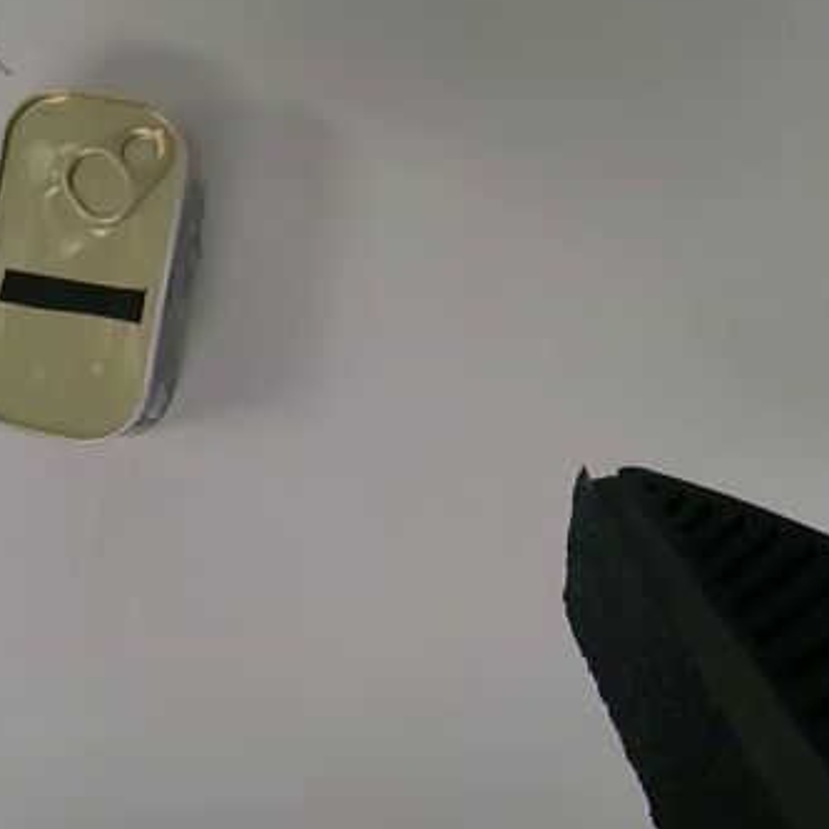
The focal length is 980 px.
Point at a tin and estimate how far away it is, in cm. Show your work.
Location: (90, 250)
Opposite edges: (57, 433), (120, 101)
Apparent span = √((120 - 57)² + (433 - 101)²) = 338 px
True span ≈ 9.8 cm
Distance from the camera = focal length · true span / apparent span = 980 · 9.8 / 338 = 28.4 cm
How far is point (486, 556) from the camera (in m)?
0.320
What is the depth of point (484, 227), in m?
0.322
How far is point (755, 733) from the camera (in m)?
0.073
